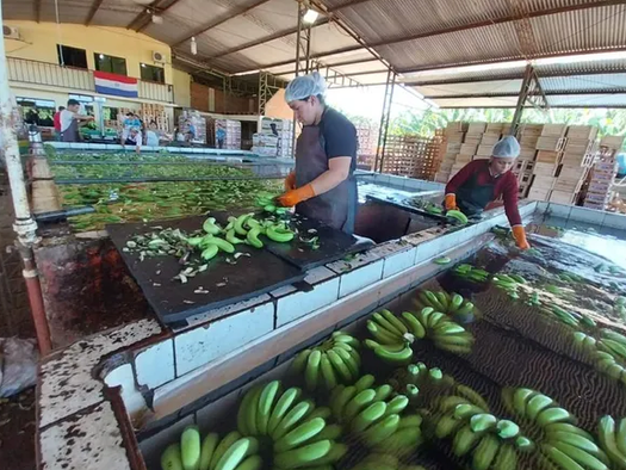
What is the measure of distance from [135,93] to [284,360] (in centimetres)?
2238

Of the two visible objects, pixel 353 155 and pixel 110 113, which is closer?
pixel 353 155

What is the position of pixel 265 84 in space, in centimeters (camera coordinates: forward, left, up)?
(2144, 330, 1047)

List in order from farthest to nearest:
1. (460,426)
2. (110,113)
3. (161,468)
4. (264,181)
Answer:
1. (110,113)
2. (264,181)
3. (460,426)
4. (161,468)

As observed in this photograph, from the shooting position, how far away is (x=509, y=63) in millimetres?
9634

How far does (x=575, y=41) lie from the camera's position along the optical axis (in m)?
7.91

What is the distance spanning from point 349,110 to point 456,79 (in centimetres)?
2338

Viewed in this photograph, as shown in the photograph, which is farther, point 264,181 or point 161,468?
point 264,181

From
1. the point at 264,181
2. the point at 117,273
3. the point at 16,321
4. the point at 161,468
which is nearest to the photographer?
the point at 161,468

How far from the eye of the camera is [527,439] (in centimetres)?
131

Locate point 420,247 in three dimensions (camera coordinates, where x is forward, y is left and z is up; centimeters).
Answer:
(272, -92, -10)

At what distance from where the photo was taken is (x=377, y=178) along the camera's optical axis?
10.2m

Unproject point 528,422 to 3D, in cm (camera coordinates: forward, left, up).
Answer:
(142, -95, -82)

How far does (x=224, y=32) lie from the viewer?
14455 millimetres

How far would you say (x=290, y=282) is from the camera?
170 centimetres

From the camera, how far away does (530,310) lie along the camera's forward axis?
246cm

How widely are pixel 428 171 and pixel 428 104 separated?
3.79 m

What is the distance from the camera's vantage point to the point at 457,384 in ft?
5.31

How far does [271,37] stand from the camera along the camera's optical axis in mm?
13666

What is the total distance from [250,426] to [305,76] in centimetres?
233

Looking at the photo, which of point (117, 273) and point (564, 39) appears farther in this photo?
point (564, 39)

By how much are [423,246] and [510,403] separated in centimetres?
143

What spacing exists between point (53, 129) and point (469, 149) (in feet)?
66.3
